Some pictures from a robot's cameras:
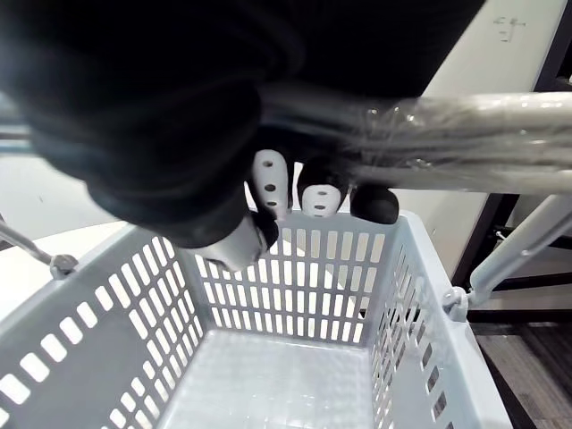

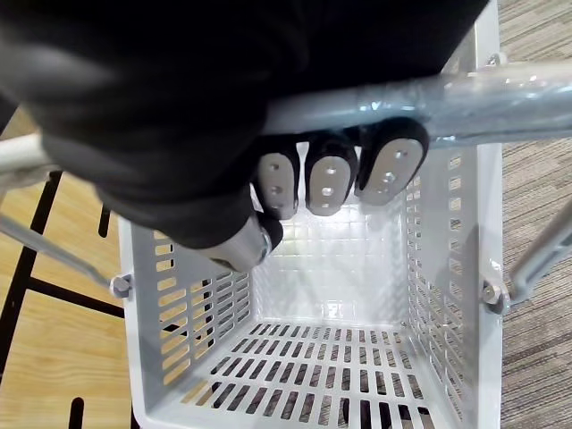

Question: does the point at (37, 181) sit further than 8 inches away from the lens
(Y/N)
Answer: N

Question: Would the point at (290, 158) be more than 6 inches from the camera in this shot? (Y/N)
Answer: N

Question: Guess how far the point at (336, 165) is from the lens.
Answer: about 2.9 inches

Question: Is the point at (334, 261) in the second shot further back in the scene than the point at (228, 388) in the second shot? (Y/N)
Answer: Y

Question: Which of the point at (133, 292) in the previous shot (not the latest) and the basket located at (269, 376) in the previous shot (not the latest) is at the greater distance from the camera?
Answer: the basket located at (269, 376) in the previous shot (not the latest)

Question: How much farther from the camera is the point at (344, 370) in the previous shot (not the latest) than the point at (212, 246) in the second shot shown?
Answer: 9.5 inches

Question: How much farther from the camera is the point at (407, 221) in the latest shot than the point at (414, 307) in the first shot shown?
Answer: 5.5 inches

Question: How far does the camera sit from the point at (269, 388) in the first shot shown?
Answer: about 12.2 inches

